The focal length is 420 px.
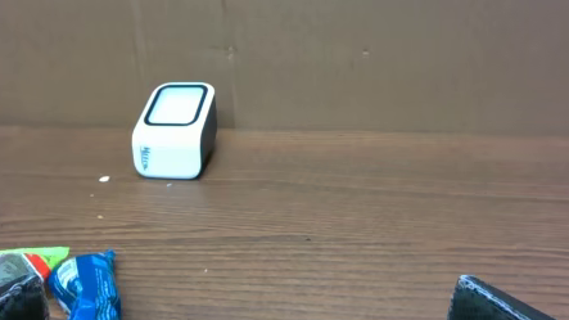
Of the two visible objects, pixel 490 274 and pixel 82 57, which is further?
pixel 82 57

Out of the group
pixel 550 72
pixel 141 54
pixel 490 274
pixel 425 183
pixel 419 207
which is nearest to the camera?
pixel 490 274

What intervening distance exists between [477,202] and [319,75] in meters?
0.272

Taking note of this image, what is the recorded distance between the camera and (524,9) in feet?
1.788

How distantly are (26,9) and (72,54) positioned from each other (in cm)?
9.9

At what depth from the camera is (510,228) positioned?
1.394ft

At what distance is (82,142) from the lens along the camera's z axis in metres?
0.632

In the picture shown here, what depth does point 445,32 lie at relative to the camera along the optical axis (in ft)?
1.863

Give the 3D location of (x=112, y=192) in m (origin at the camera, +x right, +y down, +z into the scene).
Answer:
(-0.212, 0.040, 0.498)

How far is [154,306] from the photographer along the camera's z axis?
0.338m

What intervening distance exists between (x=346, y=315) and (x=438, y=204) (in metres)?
0.189

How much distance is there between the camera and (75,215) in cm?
45.4

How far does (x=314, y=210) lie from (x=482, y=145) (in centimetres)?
27.5

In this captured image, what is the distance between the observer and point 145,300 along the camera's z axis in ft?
1.128

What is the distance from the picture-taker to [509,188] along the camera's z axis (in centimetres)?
48.8

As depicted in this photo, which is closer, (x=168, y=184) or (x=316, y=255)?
(x=316, y=255)

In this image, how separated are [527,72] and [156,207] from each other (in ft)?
1.674

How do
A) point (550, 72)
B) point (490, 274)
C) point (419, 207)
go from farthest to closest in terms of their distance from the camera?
point (550, 72) → point (419, 207) → point (490, 274)

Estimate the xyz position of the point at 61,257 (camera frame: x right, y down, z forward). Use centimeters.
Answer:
(-19.5, 8.5, 34.9)

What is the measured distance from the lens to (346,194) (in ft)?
1.585

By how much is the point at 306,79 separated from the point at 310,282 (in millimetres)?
339

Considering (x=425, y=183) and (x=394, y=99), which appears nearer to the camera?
(x=425, y=183)

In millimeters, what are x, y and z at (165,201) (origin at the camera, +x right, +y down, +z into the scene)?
(-140, 48, 478)
